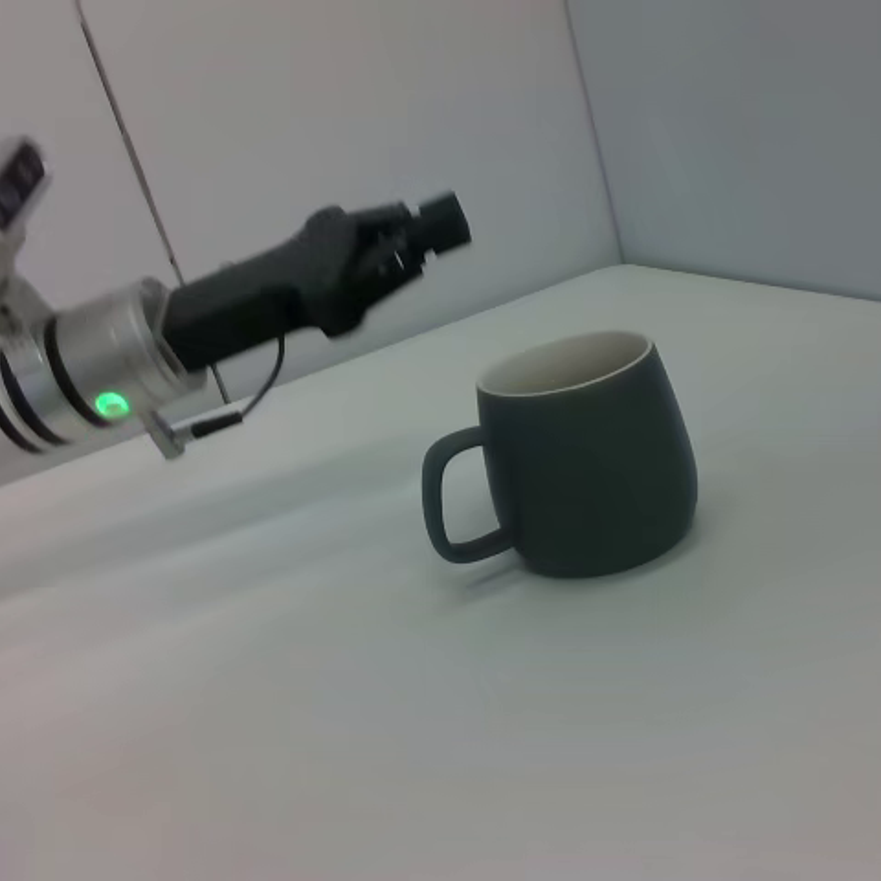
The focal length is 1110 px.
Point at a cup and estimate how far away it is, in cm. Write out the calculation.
Pixel: (580, 432)
Edge pixels: (423, 497), (684, 432)
Span in pixels = √((684 - 423)² + (497 - 432)²) = 269 px
Real span ≈ 12.0 cm
Depth = focal length · real span / span in pixels = 1110 · 12.0 / 269 = 49.5 cm
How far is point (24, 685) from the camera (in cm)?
51.7
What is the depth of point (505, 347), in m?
0.854
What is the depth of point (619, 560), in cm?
47.7
